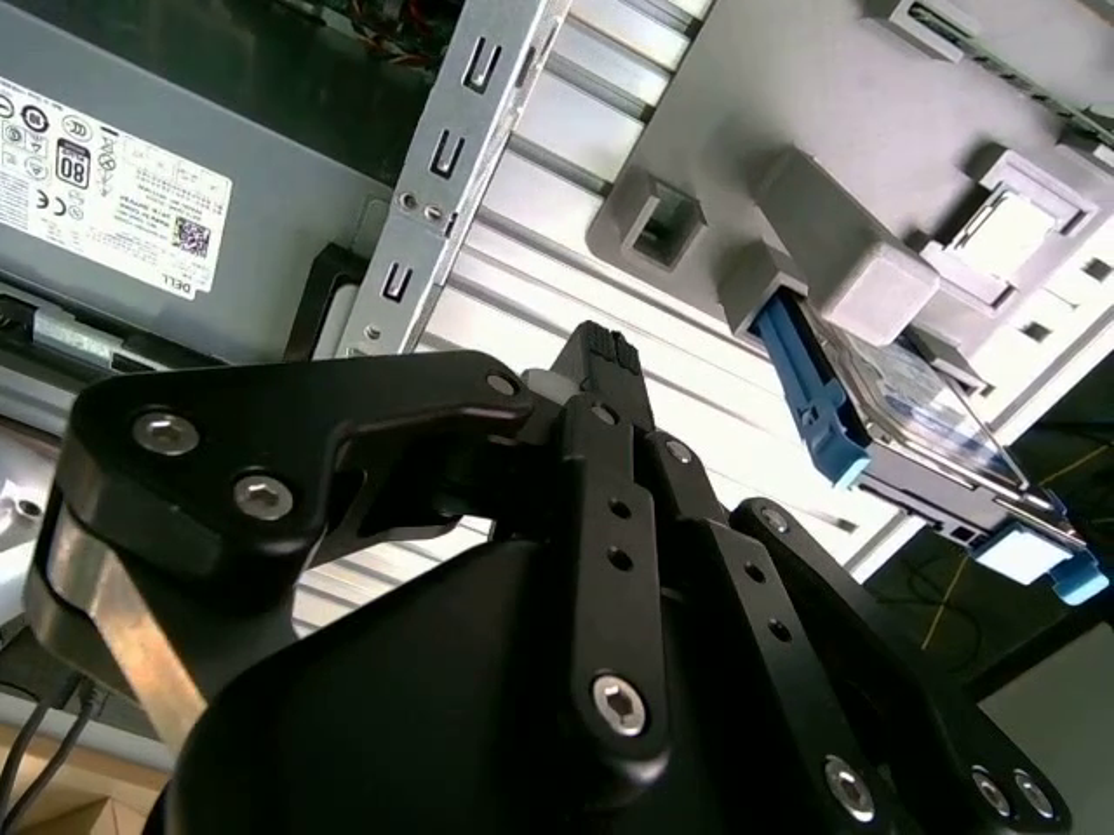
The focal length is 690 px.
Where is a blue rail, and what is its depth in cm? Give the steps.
Location: (810, 385)
Endpoints: (788, 402), (838, 379)
Apparent size = sqrt((838 - 788)^2 + (402 - 379)^2) = 55 px
Physical size ≈ 2.2 cm
Depth = focal length * physical size / apparent size = 690 * 2.2 / 55 = 27.6 cm
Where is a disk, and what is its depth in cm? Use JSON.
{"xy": [923, 427], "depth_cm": 25.8}
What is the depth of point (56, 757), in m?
0.565
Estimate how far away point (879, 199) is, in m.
0.329
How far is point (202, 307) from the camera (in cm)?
21.1
